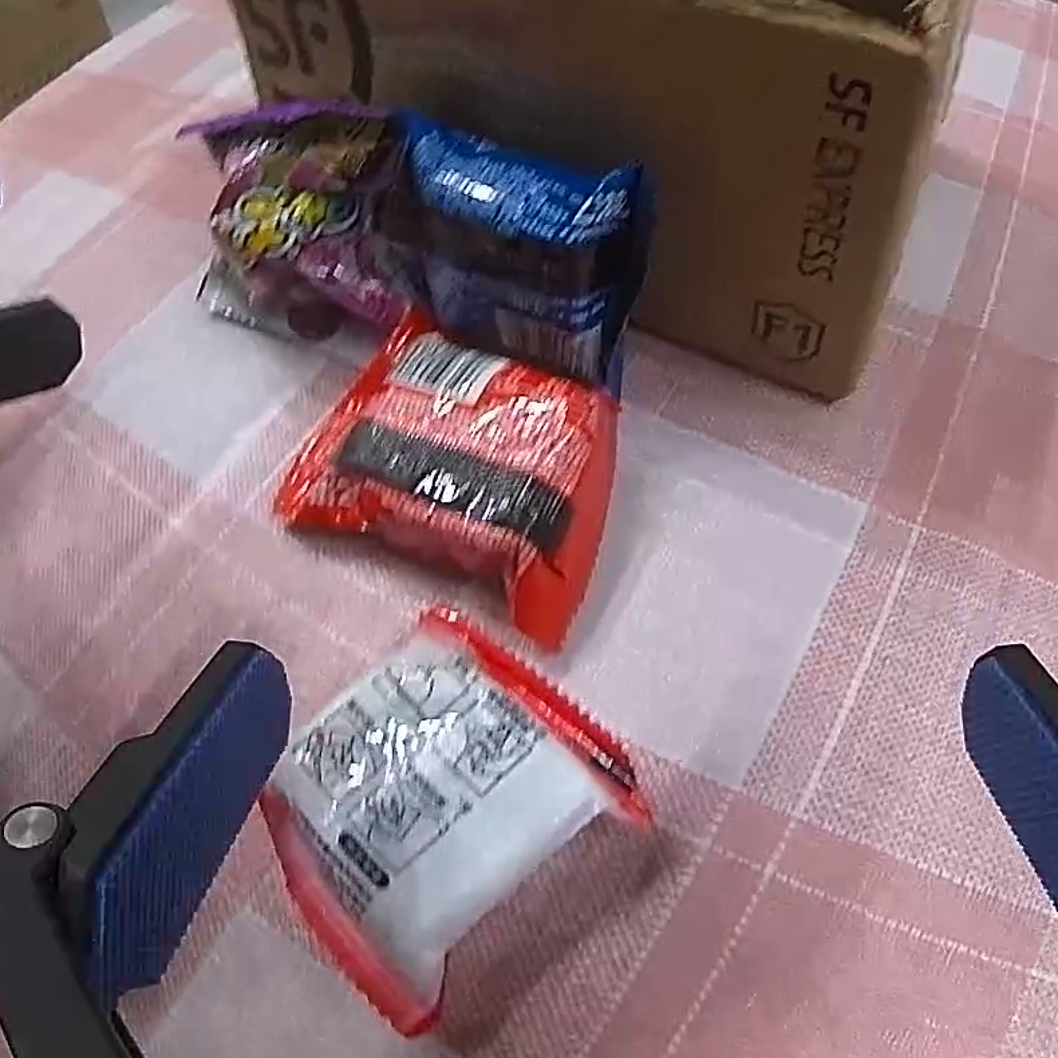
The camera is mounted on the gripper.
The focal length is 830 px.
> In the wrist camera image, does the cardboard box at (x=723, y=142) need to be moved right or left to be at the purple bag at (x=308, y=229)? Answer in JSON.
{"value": "left"}
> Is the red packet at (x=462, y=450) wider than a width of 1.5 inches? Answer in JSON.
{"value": true}
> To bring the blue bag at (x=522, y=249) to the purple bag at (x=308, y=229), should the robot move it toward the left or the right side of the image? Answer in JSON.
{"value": "left"}
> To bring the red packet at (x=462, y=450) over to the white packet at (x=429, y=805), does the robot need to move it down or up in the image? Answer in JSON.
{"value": "down"}
